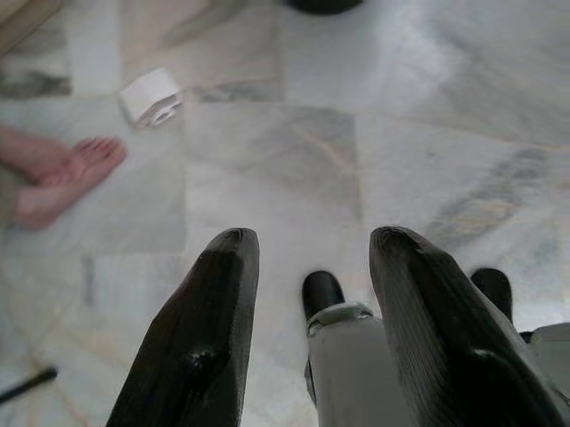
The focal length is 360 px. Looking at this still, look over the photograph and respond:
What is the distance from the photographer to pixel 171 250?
2.208ft

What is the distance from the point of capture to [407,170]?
2.124 feet

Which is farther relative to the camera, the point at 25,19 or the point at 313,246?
the point at 25,19

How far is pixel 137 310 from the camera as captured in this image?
672 millimetres

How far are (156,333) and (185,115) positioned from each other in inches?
27.57

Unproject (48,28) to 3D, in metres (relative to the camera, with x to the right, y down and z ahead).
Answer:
(-0.539, -0.419, 0.821)

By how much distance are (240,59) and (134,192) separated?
339mm

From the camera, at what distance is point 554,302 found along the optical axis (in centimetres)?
59.5

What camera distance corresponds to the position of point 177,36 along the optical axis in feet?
2.482

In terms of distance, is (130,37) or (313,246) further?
(130,37)

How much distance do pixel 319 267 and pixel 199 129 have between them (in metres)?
0.349

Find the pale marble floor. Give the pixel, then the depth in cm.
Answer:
[267,177], 66.9 cm

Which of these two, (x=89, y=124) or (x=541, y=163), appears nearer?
(x=541, y=163)

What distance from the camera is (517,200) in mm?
621

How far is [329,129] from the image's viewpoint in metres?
0.671

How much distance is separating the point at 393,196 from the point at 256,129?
28.4 cm

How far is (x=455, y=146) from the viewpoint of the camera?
644 millimetres

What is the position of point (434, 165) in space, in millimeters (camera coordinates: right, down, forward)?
(269, -83, 643)
